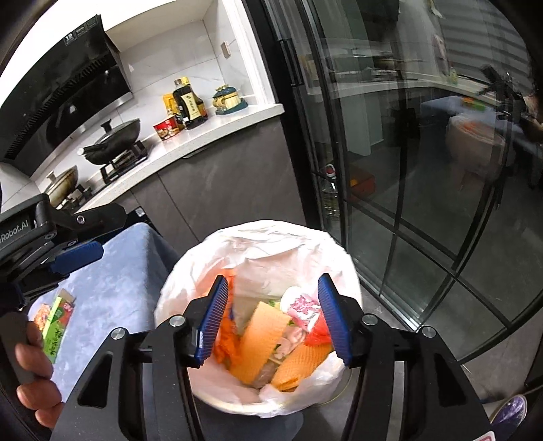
Operator: The surface at (117, 246) is how far from the camera? [inches] A rough figure will do. Number only.
Robot: 15
Operator: Determine whether the surface at (339, 319) is positioned at a distance of less than 1.5 inches from the camera. Return a boolean.
Robot: False
Operator: how far away is the surface at (364, 327) from the surface at (417, 236)
[inches] A rough figure will do. Number only.
Robot: 24
Operator: Range to the surface at (250, 142)? [inches] A rough figure will do. Number only.
Robot: 30
Operator: Does the surface at (296, 305) appear deeper in the image than the surface at (417, 236)? Return a boolean.
Robot: False
Operator: What distance separates the surface at (364, 327) from the camera? [inches] A rough figure will do. Number only.
Robot: 3
Operator: What distance separates the surface at (246, 239) from the camera? [inches] A rough figure will do. Number only.
Robot: 12
